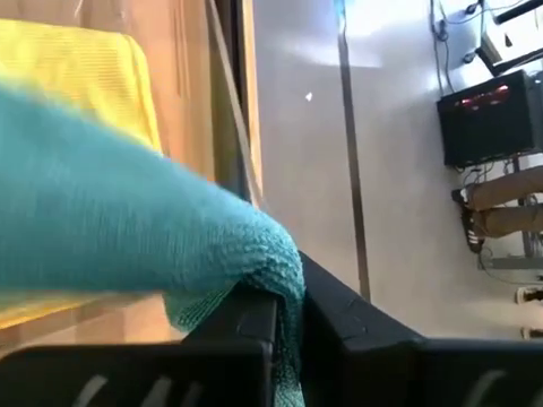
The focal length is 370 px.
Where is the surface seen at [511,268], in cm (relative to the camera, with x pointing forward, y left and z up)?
(260.0, -164.5, -44.7)

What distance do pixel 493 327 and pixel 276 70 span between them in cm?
237.6

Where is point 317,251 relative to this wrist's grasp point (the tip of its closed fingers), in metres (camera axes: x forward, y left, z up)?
(1.467, -0.189, -0.186)

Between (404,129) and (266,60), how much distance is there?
3.460 ft

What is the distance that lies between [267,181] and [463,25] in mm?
2497

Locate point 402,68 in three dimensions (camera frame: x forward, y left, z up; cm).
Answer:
(226.1, -78.7, 81.8)

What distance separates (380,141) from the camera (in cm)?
200.5

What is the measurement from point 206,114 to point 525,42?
3970mm

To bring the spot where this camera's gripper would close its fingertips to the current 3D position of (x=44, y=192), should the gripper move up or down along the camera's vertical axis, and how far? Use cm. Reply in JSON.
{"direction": "up", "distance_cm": 2.2}

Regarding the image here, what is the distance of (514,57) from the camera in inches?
121.69

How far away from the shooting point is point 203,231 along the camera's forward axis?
3.27 inches

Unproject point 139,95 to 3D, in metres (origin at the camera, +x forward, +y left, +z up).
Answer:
(0.228, 0.084, 0.069)

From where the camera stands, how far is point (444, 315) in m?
2.230

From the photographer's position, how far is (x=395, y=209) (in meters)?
2.021

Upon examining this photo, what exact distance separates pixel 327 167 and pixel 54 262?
5.314 feet

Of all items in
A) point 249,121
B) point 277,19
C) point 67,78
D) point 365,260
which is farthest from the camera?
point 365,260

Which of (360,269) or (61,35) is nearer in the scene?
(61,35)

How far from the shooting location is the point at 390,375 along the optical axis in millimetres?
43

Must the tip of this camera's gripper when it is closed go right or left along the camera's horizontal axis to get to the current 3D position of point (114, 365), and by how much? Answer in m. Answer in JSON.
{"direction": "left", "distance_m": 0.018}

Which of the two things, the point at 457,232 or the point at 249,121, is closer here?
the point at 249,121

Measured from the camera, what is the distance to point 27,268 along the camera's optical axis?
115 millimetres

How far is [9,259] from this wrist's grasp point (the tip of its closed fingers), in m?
0.091

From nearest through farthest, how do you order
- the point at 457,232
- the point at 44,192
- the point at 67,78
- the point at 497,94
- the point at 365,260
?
the point at 44,192 < the point at 67,78 < the point at 365,260 < the point at 497,94 < the point at 457,232

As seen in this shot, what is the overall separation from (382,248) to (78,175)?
1907 mm

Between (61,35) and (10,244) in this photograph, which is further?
(61,35)

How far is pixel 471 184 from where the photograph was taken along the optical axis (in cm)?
245.4

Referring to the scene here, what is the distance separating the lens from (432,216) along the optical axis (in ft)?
7.497
